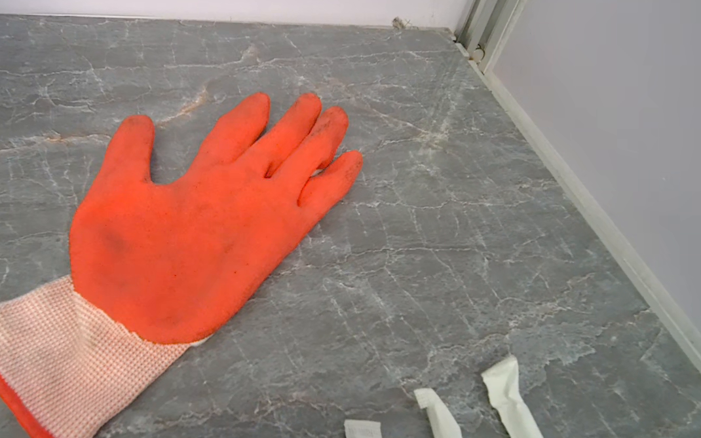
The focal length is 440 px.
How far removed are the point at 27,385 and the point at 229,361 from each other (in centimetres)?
7.6

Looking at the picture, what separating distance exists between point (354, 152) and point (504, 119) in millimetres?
142

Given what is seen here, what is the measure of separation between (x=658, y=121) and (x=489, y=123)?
9.0cm

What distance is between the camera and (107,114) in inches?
10.05

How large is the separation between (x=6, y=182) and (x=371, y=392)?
208 millimetres

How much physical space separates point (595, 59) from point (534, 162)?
9.9cm

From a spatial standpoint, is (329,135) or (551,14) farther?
(551,14)

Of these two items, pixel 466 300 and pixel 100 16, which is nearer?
pixel 466 300

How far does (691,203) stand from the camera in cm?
29.8

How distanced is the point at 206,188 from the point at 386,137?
13.1 centimetres

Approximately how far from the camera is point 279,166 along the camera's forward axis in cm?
24.1

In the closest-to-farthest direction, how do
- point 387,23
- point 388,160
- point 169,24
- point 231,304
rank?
1. point 231,304
2. point 388,160
3. point 169,24
4. point 387,23

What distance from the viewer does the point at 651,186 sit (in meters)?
0.318

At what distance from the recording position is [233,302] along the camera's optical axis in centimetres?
17.7

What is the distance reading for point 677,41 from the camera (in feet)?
1.062

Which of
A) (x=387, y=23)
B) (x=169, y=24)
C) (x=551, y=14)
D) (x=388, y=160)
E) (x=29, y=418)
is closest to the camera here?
(x=29, y=418)

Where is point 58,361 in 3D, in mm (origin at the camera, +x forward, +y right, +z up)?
(145, -111, -51)

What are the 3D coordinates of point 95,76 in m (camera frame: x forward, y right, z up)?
(0.280, -0.175, 0.093)

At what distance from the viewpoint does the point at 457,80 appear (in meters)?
0.376

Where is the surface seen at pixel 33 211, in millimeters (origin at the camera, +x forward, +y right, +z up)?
(194, -159, 5)

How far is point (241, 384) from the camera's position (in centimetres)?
16.4

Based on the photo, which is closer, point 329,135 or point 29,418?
point 29,418

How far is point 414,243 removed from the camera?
0.240 metres
